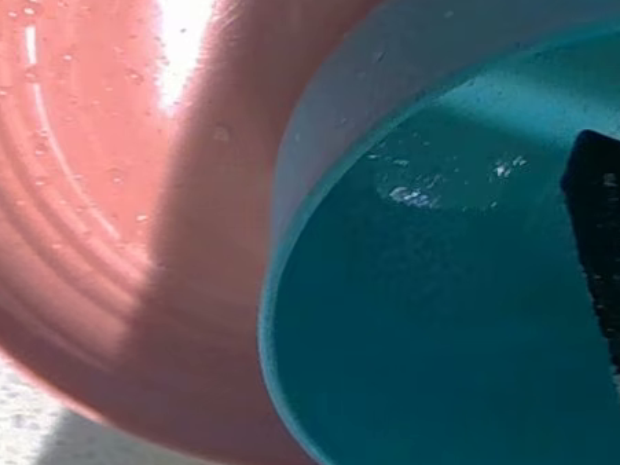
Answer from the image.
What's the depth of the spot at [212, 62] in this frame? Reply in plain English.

The camera sees the spot at [212, 62] at a depth of 180 millimeters.

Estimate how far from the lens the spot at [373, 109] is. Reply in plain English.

The spot at [373, 109] is at a depth of 137 millimeters.

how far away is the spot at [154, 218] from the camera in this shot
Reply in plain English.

The estimated depth of the spot at [154, 218] from the camera is 206 millimeters.

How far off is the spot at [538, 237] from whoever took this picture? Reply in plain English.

The depth of the spot at [538, 237] is 204 millimeters.

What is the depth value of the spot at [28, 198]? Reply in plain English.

Measured from the camera, the spot at [28, 198] is 191 millimeters away.

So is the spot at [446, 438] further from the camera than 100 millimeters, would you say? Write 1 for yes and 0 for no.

1

